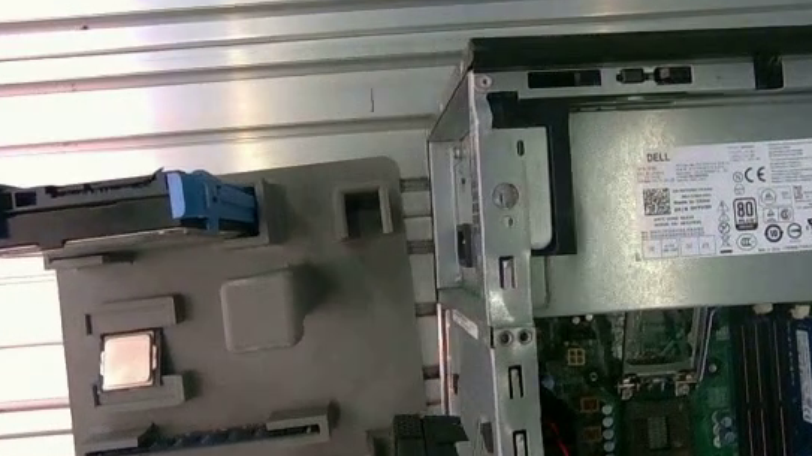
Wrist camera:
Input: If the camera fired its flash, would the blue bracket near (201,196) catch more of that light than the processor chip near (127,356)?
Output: Yes
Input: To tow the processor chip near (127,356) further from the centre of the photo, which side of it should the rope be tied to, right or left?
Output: Left
